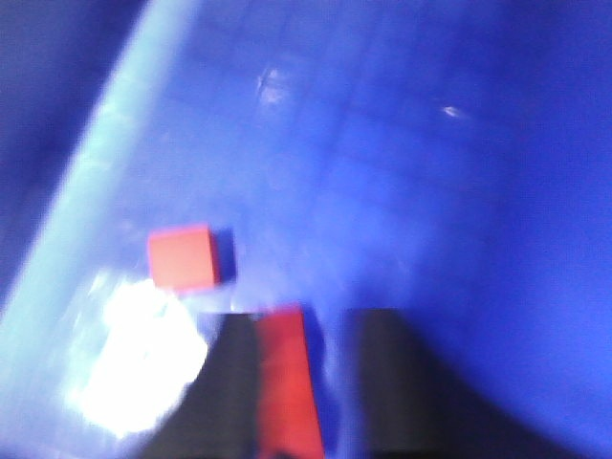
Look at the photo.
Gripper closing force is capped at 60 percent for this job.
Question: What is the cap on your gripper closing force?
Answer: My closing force is capped at 60 percent.

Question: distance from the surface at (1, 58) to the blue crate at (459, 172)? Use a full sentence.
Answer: A straight line from the surface at (1, 58) to the blue crate at (459, 172) would be 29.7 cm long.

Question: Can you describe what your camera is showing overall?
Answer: I see a blue surface, with a paler raised edge along the left and a bright glare at the lower left. A small red block sits on it, and a longer red piece is at the bottom, between the dark, blurry tips of my gripper.

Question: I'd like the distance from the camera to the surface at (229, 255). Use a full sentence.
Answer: The surface at (229, 255) appears at a camera distance of 32.3 cm.

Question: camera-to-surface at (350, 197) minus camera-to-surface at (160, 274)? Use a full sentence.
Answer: The difference in camera distance, the surface at (350, 197) minus the surface at (160, 274), is 5.8 cm.

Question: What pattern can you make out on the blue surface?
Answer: It has a faint grid of crossing lines that form squares.

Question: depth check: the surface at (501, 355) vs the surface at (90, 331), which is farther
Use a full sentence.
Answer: In terms of distance to the camera, between the surface at (501, 355) and the surface at (90, 331) the larger belongs to the surface at (90, 331).

